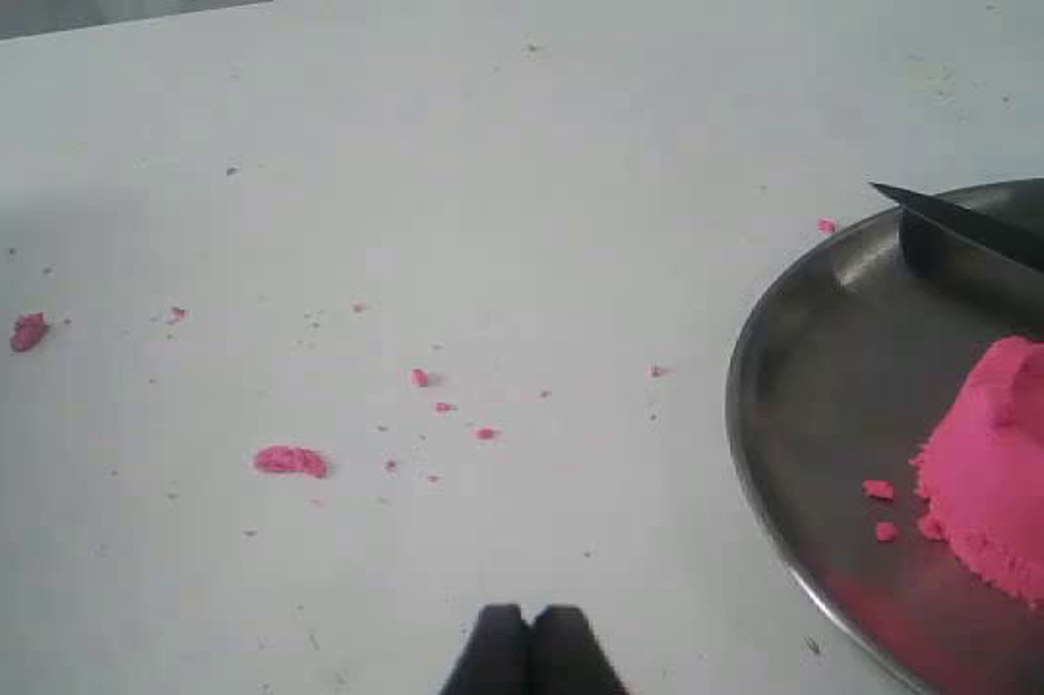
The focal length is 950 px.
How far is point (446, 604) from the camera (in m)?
0.282
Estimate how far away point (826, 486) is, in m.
0.296
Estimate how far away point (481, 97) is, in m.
0.514
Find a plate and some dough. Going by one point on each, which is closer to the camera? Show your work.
Plate: pixel (783, 486), depth ≈ 29.6 cm
Dough: pixel (1043, 471), depth ≈ 24.6 cm
Comparison: 24.6 < 29.6
Closer: dough
